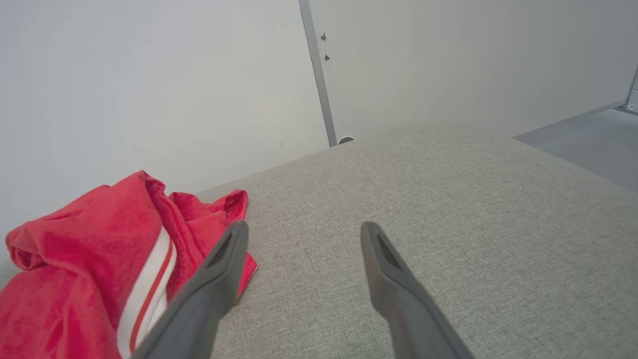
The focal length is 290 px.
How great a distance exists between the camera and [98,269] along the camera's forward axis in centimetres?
15.3

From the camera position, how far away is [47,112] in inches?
17.85

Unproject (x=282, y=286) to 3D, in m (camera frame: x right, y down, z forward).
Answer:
(-0.026, 0.076, 0.198)

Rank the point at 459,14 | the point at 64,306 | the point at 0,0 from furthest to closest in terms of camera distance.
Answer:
the point at 459,14 > the point at 0,0 > the point at 64,306

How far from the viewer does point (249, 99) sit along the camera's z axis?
1.774 feet

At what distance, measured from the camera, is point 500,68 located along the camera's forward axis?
27.02 inches

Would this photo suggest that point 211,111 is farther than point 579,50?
No

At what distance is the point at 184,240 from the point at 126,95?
0.41 m

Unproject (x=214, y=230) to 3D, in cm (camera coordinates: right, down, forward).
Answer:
(-8.2, 4.0, 21.8)

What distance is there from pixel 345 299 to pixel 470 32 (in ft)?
2.18

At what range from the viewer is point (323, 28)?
1.802ft

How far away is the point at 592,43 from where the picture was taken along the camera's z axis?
72.6 cm

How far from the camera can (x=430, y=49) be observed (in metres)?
0.63

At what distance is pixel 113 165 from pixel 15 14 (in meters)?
0.26

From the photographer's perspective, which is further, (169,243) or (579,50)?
(579,50)

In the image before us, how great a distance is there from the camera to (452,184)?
273 mm

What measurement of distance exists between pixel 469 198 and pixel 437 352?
8.59 inches

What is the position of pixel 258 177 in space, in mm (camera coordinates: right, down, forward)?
(-81, -3, 378)

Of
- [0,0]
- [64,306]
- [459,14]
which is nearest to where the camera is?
[64,306]

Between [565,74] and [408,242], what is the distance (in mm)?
823

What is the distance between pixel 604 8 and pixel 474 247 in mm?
867

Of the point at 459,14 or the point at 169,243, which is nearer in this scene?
the point at 169,243

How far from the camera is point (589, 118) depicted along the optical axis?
2.802ft
